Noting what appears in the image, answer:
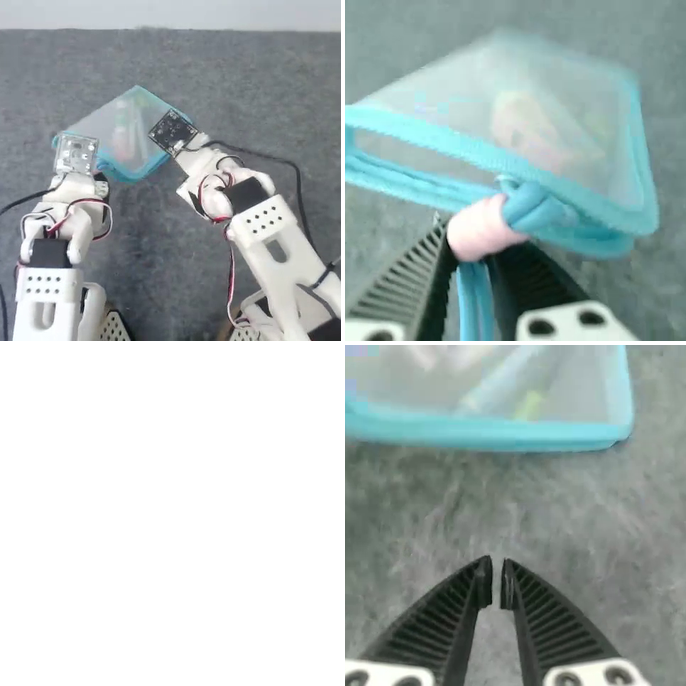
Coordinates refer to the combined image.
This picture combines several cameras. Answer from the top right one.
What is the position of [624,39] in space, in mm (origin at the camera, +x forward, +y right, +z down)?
(251, 82, -99)

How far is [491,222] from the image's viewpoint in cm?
9.2

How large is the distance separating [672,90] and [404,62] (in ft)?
0.672

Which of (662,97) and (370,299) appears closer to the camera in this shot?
(370,299)

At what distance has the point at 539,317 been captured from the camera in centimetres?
7.2

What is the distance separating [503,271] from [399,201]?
0.145m

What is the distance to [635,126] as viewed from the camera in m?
0.219

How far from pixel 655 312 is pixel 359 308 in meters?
0.164

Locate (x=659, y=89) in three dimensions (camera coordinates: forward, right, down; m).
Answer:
(0.233, 0.101, -0.056)

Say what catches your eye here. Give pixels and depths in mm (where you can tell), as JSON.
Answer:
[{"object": "teal pull cord", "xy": [533, 206]}, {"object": "stationery", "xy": [526, 128]}, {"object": "pink bead", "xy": [476, 229], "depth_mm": 95}]

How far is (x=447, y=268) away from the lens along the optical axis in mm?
103

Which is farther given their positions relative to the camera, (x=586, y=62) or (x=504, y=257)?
(x=586, y=62)

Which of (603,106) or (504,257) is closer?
(504,257)

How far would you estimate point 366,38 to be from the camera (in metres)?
0.274

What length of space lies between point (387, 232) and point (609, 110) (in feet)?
0.561

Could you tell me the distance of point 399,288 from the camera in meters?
0.084

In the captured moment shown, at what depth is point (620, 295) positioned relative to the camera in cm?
18.8

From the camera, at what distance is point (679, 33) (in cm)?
25.0
